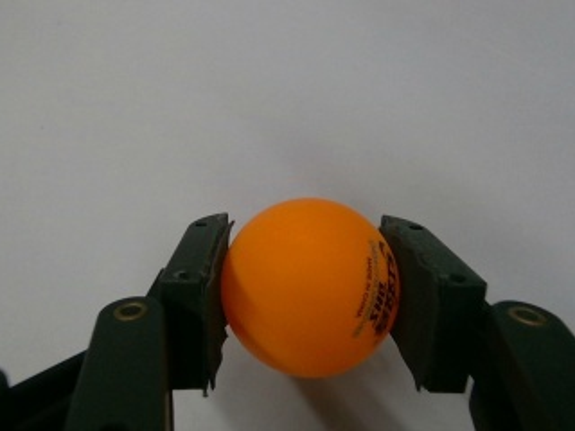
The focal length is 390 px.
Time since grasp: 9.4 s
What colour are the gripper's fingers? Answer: Black or very dark grey.
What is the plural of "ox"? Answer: The plural of "ox" is "oxen".
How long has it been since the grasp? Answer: It has been 9.4 seconds since the grasp.
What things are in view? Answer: An orange ball with dark printing is held between two dark gripper fingers, over a plain pale surface.
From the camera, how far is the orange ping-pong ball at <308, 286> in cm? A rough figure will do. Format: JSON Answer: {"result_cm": 7}
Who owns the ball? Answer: I can't tell from the photo who owns the ball.
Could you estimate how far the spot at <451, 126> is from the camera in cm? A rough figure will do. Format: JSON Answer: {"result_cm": 16}
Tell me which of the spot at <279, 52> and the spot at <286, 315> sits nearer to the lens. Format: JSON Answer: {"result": "spot at <286, 315>"}
